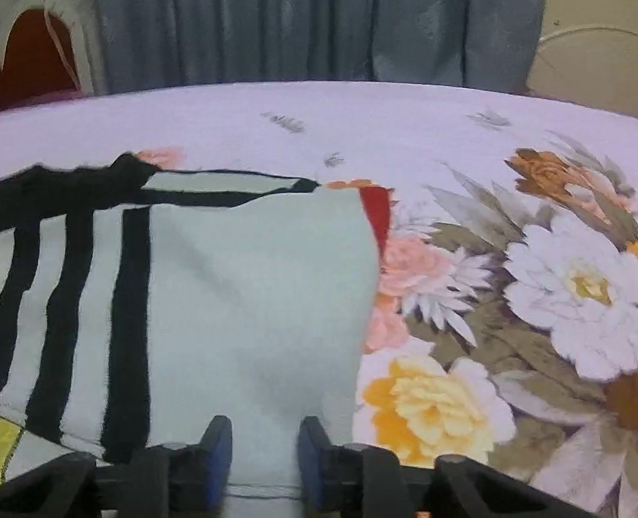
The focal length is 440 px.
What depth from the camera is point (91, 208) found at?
0.29 m

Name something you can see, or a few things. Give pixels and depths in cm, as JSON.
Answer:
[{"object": "floral bed sheet", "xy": [578, 291], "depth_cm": 24.3}]

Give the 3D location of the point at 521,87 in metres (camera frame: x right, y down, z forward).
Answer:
(0.734, -0.640, 1.392)

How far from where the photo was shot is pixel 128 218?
0.846 feet

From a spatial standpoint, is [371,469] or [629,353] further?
[629,353]

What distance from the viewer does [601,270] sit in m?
0.26

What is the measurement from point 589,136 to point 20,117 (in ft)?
2.45

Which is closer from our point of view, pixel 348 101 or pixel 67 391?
pixel 67 391

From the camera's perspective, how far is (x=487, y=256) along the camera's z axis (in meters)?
0.27

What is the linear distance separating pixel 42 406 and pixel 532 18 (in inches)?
65.76

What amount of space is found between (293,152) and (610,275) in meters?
0.27

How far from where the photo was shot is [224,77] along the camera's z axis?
1.47 meters

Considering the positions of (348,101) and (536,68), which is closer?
(348,101)

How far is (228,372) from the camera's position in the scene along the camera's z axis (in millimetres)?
185

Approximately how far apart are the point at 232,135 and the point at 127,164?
0.10 meters

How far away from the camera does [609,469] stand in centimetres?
15.0

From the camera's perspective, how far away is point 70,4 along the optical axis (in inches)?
50.01

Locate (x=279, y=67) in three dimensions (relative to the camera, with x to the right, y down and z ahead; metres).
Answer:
(-0.126, -0.690, 1.468)
